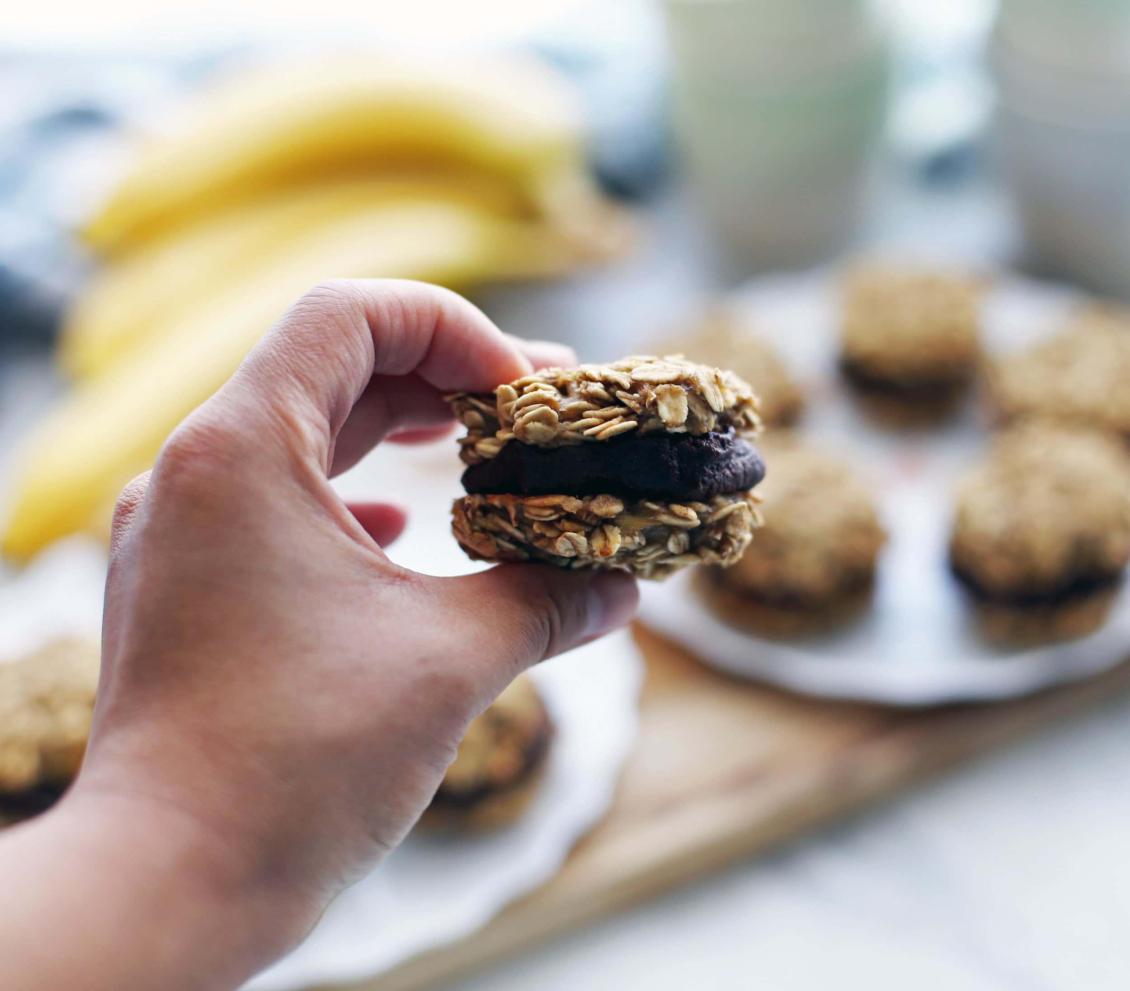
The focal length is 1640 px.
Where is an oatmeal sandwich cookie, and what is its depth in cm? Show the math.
Position in the image: (611, 467)
Endpoints: (464, 476), (760, 458)
Size in the image = √((760 - 464)² + (476 - 458)²) = 297 px
Actual size ≈ 5.0 cm
Depth = focal length · actual size / size in the image = 1640 · 5.0 / 297 = 27.6 cm
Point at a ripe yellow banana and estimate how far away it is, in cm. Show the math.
Position in the image: (356, 137)
Endpoints: (121, 182), (577, 114)
Size in the image = √((577 - 121)² + (182 - 114)²) = 461 px
Actual size ≈ 16.2 cm
Depth = focal length · actual size / size in the image = 1640 · 16.2 / 461 = 57.6 cm
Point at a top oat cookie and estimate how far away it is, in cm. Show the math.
Position in the image: (606, 405)
Endpoints: (461, 418), (750, 391)
Size in the image = √((750 - 461)² + (418 - 391)²) = 290 px
Actual size ≈ 4.9 cm
Depth = focal length · actual size / size in the image = 1640 · 4.9 / 290 = 27.7 cm
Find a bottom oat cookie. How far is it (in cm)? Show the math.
Position in the image: (606, 530)
Endpoints: (452, 528), (750, 532)
Size in the image = √((750 - 452)² + (532 - 528)²) = 298 px
Actual size ≈ 5.1 cm
Depth = focal length · actual size / size in the image = 1640 · 5.1 / 298 = 28.1 cm
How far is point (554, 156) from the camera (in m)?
0.566
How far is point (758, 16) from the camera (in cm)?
54.3
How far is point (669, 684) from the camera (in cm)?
45.4
